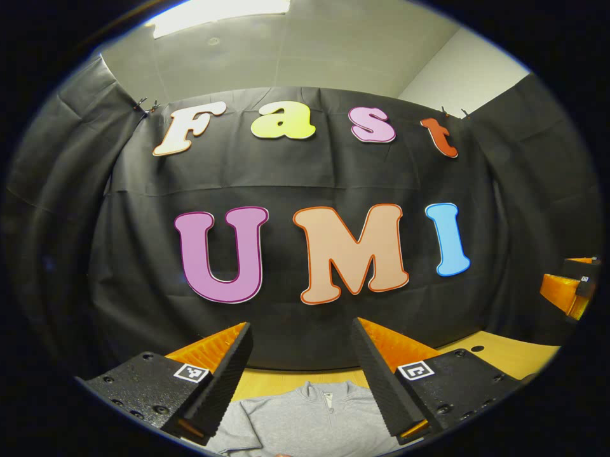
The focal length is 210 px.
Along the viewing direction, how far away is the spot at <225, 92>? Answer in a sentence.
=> The camera is 70.6 cm from the spot at <225, 92>.
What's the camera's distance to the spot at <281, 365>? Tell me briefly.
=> Approximately 49.8 cm.
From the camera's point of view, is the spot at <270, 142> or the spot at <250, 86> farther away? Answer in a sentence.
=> The farther one is the spot at <250, 86>.
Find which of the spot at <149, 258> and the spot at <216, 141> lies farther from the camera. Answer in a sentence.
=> My answer is the spot at <216, 141>.
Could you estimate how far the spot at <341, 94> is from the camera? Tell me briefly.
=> 72.2 cm from the camera.
